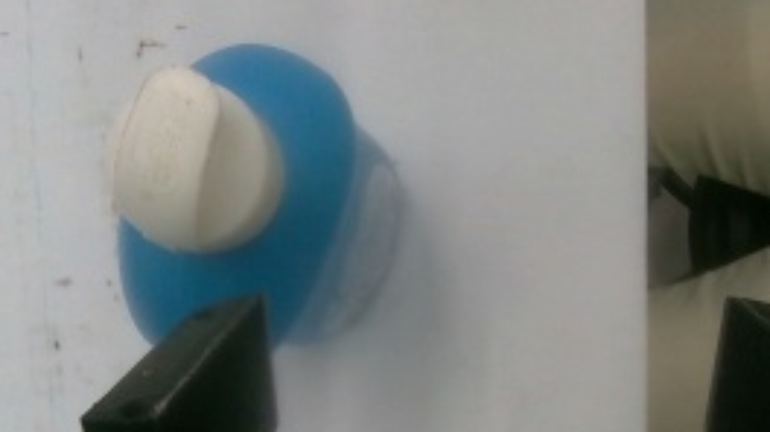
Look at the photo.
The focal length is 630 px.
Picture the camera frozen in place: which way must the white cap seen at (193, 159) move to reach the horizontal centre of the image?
right
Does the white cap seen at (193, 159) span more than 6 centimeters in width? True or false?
false
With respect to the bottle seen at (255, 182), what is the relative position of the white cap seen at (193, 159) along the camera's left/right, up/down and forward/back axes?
0.8 centimeters to the left, 0.2 centimeters up, 1.1 centimeters back
